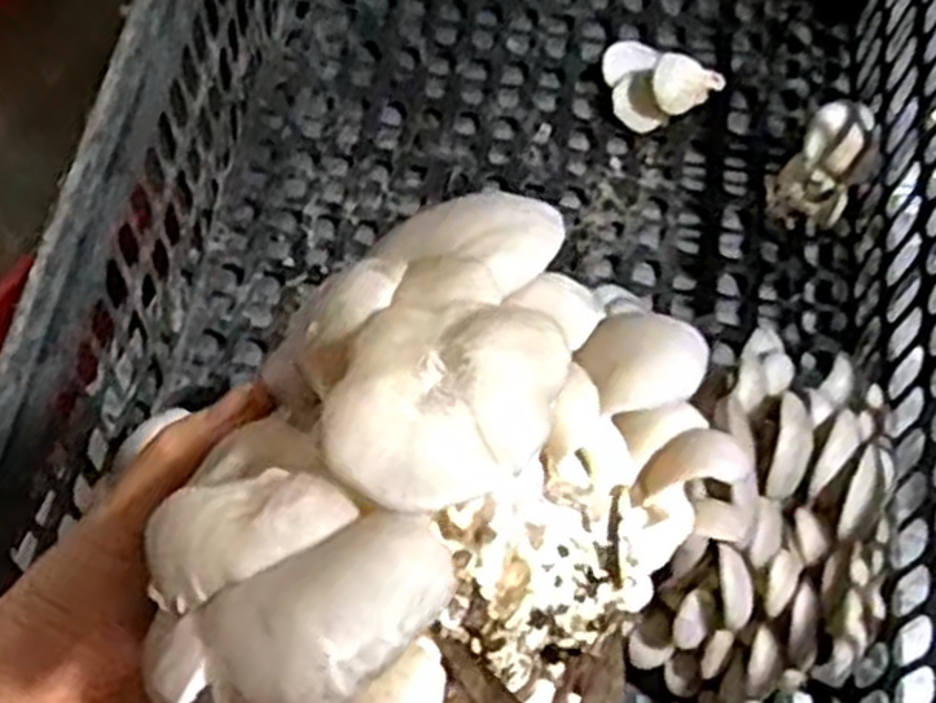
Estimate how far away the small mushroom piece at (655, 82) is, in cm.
65.4
